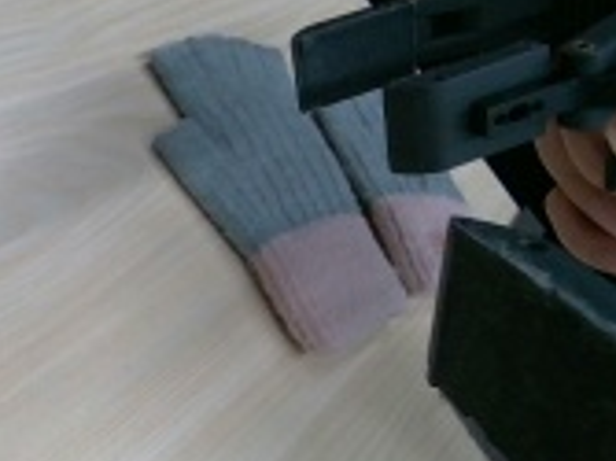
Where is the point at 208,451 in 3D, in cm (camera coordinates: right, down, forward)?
(-3.6, 8.0, 28.9)

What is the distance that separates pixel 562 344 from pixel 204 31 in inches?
13.63

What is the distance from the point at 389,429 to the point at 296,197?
0.109 metres

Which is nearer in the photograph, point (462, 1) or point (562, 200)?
point (462, 1)

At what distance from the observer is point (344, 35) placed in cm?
24.2

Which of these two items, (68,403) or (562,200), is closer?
(68,403)

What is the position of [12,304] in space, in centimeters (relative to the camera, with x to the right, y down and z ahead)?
(-9.8, 2.5, 25.6)

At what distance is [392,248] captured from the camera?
41.1 centimetres

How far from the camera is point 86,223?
0.968ft

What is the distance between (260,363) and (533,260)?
24.3 cm

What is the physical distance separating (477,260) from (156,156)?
0.257m

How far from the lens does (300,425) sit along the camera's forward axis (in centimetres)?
32.8

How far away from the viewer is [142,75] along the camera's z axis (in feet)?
1.163

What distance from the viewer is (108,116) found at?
0.328 meters

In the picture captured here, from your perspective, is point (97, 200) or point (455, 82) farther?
point (97, 200)

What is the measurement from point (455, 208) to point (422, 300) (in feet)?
0.198

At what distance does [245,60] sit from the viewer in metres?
0.399

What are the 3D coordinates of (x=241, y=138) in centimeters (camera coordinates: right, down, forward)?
(-3.1, -4.2, 36.7)

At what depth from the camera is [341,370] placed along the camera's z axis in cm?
35.9

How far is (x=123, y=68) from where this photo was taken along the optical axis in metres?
0.348

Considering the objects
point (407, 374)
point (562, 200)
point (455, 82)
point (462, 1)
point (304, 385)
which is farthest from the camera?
point (407, 374)

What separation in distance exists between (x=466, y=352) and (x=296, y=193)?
0.277m

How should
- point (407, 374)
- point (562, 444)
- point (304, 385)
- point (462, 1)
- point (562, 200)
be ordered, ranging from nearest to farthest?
1. point (562, 444)
2. point (462, 1)
3. point (562, 200)
4. point (304, 385)
5. point (407, 374)
